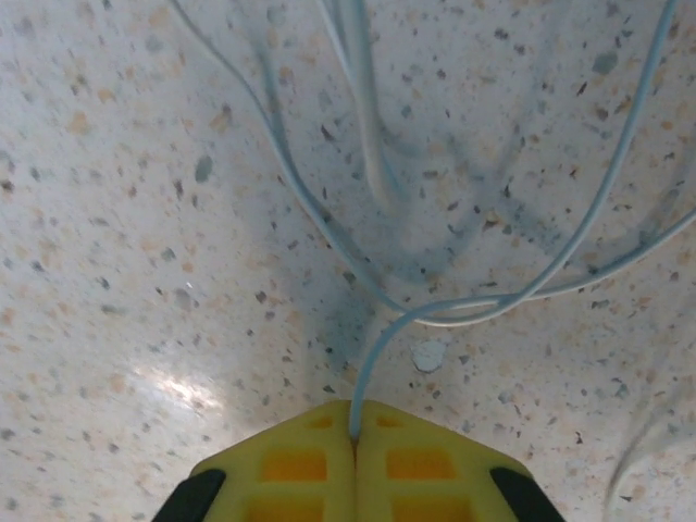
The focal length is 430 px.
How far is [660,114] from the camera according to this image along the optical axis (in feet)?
0.29

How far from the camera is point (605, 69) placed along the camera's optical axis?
3.39 inches

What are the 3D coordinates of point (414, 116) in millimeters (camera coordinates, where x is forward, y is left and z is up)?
(87, -13, 30)

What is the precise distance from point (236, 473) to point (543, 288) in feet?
0.24

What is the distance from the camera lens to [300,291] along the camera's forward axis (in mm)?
93

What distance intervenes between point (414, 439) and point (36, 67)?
0.333 feet

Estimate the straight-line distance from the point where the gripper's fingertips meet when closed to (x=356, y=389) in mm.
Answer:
8

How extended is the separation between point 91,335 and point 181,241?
0.03 m

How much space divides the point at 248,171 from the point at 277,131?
0.01 m

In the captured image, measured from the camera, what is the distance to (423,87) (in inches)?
3.38

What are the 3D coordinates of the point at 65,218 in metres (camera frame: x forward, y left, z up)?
(0.089, 0.060, 0.010)

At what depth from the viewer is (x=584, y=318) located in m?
0.10

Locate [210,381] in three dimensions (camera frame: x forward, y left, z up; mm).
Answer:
(97, 32, -26)

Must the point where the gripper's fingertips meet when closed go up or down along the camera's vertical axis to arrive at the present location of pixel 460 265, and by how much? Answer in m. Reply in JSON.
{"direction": "up", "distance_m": 0.034}

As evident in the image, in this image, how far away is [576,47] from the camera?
0.09 meters

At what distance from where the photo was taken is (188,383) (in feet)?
0.32

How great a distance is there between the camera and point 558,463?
0.336ft

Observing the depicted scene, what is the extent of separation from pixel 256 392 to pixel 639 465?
0.311 ft

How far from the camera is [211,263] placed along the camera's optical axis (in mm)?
92

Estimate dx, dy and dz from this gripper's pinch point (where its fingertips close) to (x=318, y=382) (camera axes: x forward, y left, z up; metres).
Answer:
(0.004, 0.009, 0.008)

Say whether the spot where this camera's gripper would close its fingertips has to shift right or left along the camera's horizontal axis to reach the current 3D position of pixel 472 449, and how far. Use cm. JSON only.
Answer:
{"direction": "right", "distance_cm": 1.9}

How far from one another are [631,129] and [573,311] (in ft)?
0.13
